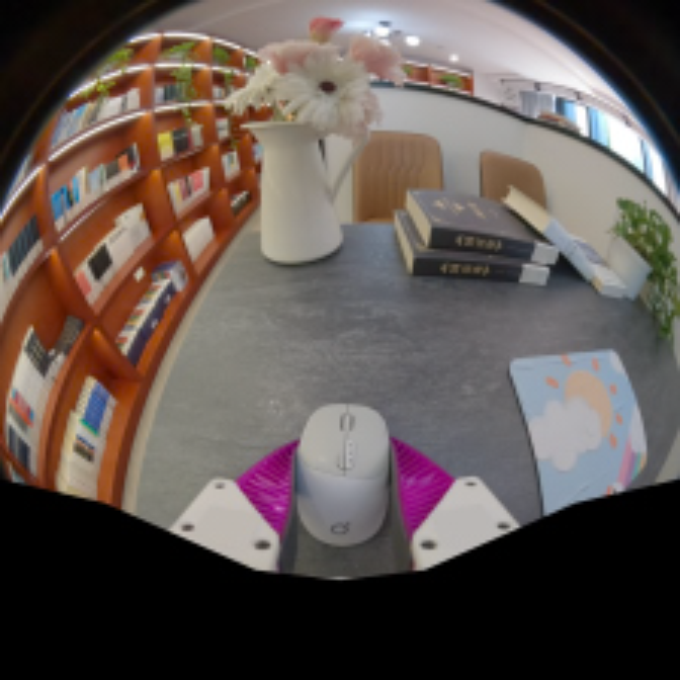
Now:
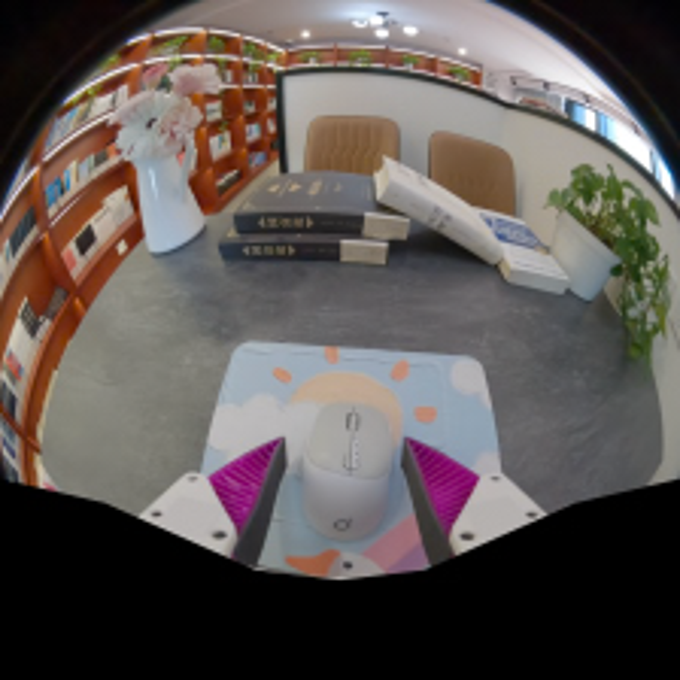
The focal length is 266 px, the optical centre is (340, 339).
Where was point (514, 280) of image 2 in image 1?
[604, 293]
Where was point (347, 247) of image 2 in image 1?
[526, 270]
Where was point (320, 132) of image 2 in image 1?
[367, 147]
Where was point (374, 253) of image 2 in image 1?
[540, 276]
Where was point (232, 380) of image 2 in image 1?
[525, 398]
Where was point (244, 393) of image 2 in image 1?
[539, 405]
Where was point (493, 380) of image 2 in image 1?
[623, 363]
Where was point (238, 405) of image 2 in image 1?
[541, 417]
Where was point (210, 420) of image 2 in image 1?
[527, 440]
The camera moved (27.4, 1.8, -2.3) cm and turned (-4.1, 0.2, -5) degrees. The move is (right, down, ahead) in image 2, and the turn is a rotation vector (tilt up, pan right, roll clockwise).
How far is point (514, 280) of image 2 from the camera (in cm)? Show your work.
In image 1: (604, 293)
Lens distortion: too large to triangulate
Depth by eye ≈ 32.9 cm
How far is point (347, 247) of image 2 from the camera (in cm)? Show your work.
In image 1: (526, 270)
Lens distortion: too large to triangulate
Depth by eye ≈ 32.9 cm
